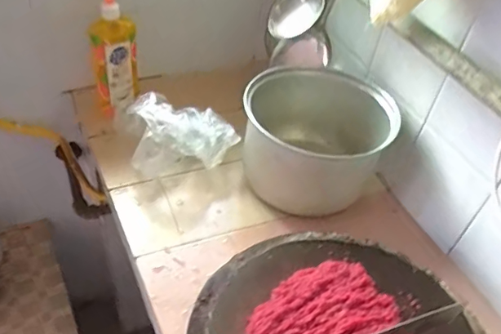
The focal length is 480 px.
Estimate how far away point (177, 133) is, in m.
0.75
